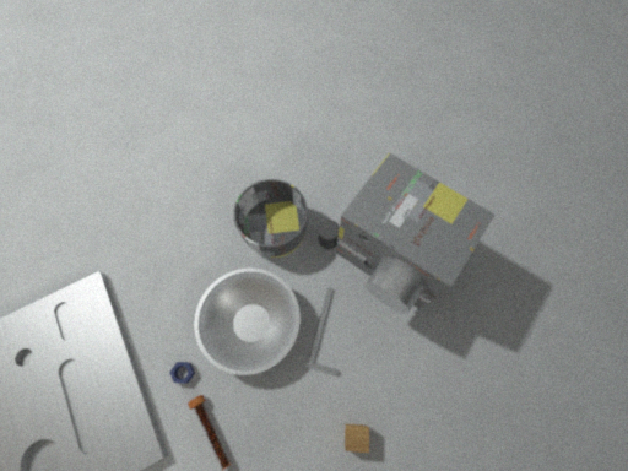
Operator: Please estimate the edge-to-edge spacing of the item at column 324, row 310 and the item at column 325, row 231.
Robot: Approximately 4.3 centimeters.
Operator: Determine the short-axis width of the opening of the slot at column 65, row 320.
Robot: Approximately 1.5 centimeters.
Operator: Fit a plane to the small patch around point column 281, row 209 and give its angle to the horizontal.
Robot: Approximately 0 degrees.
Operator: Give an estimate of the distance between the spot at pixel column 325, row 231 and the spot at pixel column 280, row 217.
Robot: Approximately 6.0 centimeters.
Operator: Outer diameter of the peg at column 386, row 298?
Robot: Approximately 4.4 centimeters.
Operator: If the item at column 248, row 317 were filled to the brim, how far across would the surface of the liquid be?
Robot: Approximately 9.4 centimeters.
